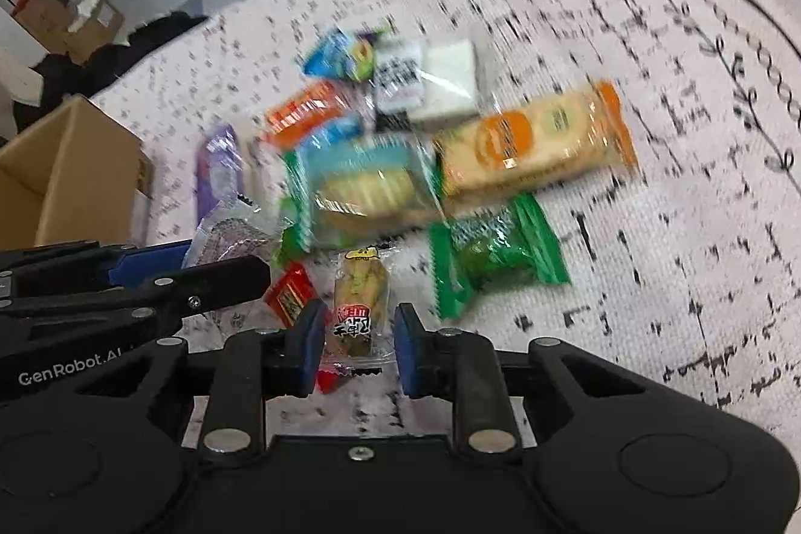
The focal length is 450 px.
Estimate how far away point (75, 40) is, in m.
1.56
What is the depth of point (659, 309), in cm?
15.6
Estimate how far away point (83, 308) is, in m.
0.12
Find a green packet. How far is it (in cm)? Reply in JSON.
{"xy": [500, 257], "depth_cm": 18.4}
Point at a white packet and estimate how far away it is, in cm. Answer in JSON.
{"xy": [427, 82], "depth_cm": 24.5}
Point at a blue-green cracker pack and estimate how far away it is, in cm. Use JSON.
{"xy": [367, 185], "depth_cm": 21.7}
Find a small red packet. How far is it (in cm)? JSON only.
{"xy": [291, 294], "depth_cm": 23.8}
